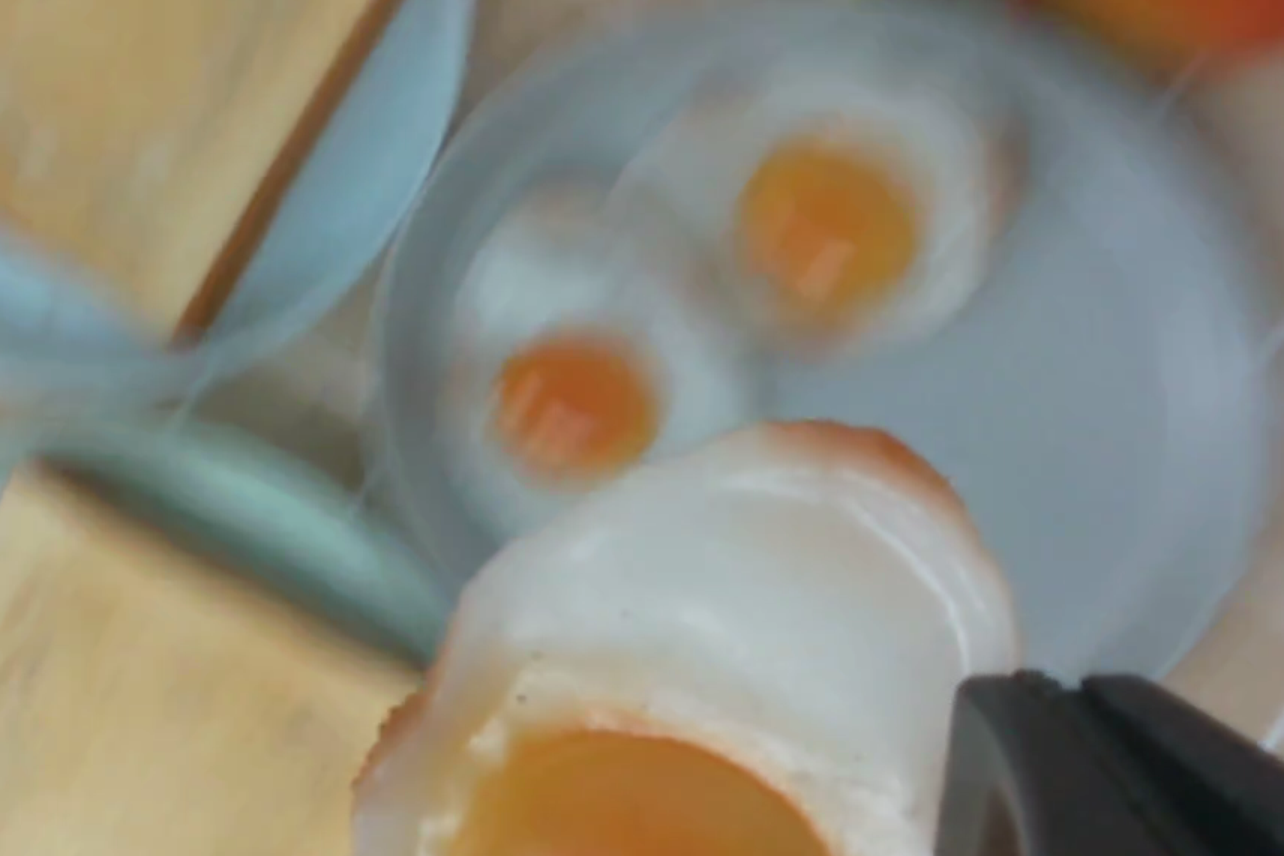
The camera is 31.2 centimetres above the tabletop.
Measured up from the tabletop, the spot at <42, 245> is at 1.8 centimetres.
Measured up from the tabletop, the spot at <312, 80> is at 1.7 centimetres.
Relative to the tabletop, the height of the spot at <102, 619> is 2.0 centimetres.
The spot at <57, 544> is 2.0 centimetres above the tabletop.
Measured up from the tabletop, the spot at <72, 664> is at 1.9 centimetres.
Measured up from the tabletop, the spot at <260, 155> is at 1.8 centimetres.
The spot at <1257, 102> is 0.0 centimetres above the tabletop.
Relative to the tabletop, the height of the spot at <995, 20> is 1.7 centimetres.
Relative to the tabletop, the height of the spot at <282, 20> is 1.8 centimetres.
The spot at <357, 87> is 0.0 centimetres above the tabletop.
